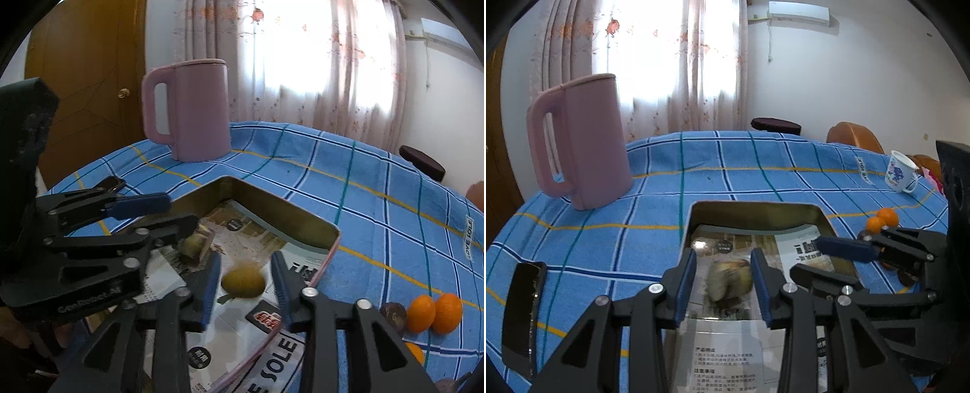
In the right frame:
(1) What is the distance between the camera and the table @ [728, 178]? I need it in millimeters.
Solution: 337 mm
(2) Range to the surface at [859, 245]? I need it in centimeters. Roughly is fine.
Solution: 11 cm
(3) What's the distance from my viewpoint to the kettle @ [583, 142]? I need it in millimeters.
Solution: 204 mm
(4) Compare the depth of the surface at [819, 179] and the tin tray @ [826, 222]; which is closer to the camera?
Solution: The tin tray @ [826, 222]
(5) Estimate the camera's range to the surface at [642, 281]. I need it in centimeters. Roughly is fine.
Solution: 16 cm
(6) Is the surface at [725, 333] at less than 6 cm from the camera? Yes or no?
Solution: No
